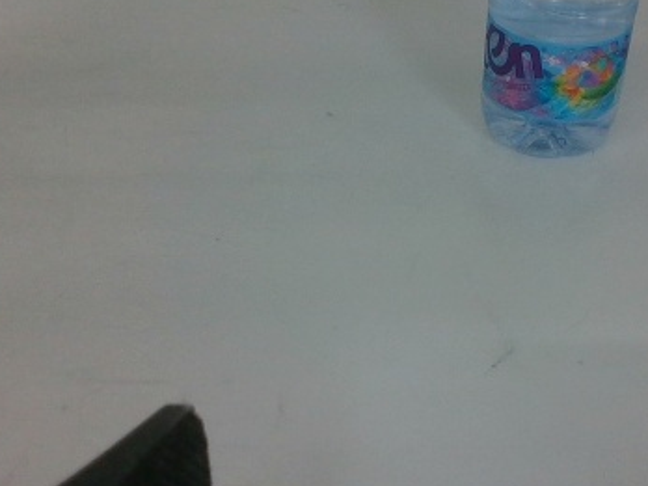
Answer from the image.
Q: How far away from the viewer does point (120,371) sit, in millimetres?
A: 304 millimetres
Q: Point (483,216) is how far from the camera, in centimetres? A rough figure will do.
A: 36 centimetres
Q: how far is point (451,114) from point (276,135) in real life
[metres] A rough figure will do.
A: 0.09 metres
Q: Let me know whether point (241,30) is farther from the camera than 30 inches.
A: no
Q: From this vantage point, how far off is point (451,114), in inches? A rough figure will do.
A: 17 inches
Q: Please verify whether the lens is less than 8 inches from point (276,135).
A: no
